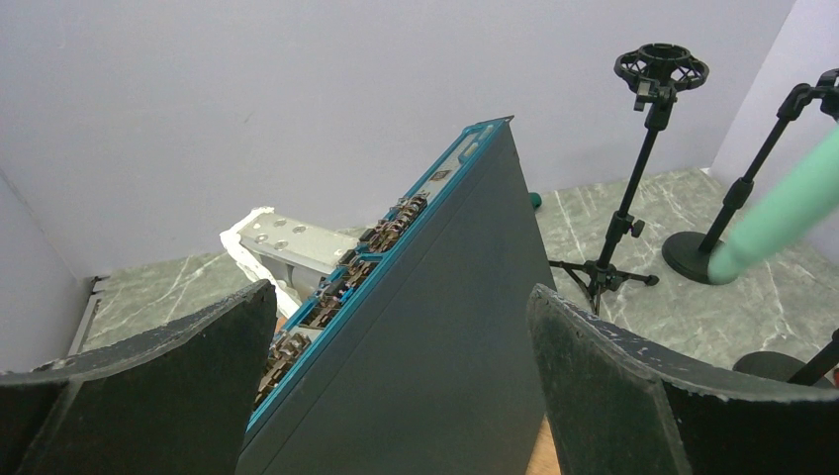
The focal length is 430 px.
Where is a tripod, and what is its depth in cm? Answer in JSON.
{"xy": [659, 69], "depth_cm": 44.6}
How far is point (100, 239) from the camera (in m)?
0.636
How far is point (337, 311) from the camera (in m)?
0.238
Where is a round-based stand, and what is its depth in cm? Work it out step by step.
Position in the image: (686, 259)
Edges: (676, 233), (708, 284)
Span in the image = sqrt((708 - 676)**2 + (284 - 233)**2) = 60 px
True span ~ 9.8 cm
Distance = focal length * true span / span in the image = 430 * 9.8 / 60 = 70.2 cm
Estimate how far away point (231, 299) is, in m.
0.118
